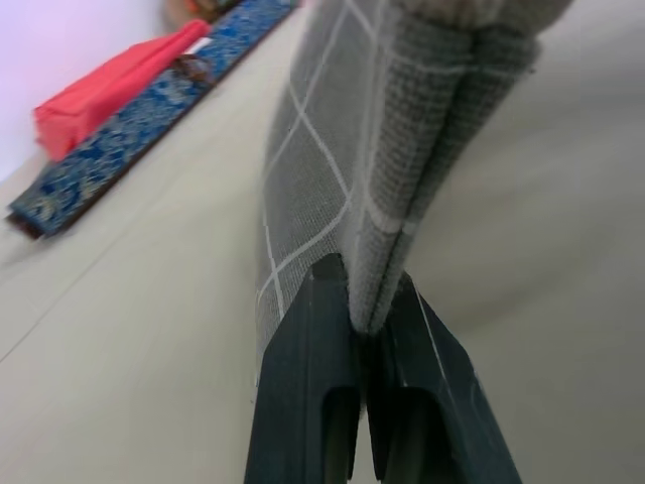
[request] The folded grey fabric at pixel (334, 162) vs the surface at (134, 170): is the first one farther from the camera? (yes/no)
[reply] no
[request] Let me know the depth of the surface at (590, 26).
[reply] The surface at (590, 26) sits about 18.3cm away.
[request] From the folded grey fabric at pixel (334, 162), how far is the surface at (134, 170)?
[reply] Straight line: 28.3cm.
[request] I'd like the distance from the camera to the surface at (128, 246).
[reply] I'd estimate 25.4cm.
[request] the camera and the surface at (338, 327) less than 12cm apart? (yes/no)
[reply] yes
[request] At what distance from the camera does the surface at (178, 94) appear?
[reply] 37.6cm.
